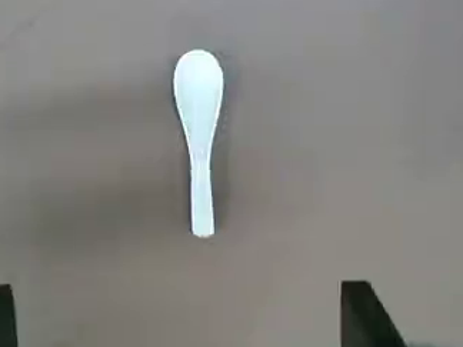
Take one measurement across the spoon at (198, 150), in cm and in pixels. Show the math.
Actual size ~ 14.0 cm
Edge pixels: (198, 50), (198, 236)
Size in pixels = 236 - 50 = 186 px
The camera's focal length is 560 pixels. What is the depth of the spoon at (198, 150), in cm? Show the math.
Distance = focal length * actual size / size in pixels = 560 * 14.0 / 186 = 42.2 cm
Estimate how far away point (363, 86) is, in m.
0.407
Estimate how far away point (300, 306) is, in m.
0.430
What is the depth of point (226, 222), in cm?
42.3
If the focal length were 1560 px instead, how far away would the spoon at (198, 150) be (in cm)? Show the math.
Distance = focal length * actual size / size in pixels = 1560 * 14.0 / 186 = 117.4 cm
